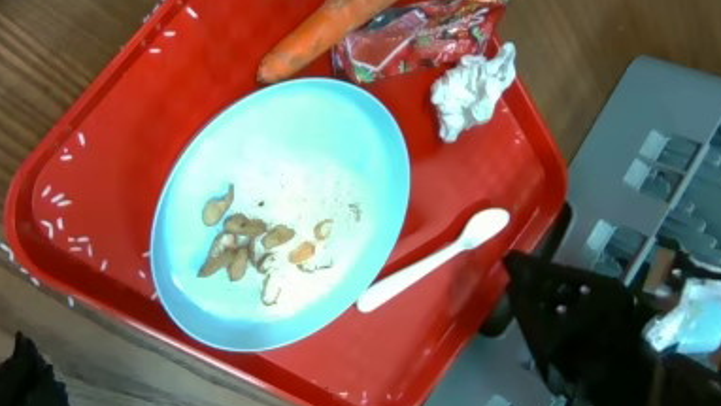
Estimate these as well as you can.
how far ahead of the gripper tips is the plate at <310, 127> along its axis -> 11.2 in or so.
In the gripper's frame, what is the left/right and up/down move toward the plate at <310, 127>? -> The in-plane displacement from the gripper axis to the plate at <310, 127> amounts to 1.1 in left and 2.9 in down.
